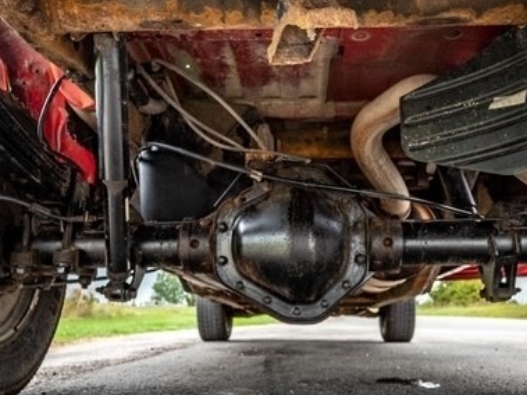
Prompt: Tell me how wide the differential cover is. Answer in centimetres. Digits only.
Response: 34

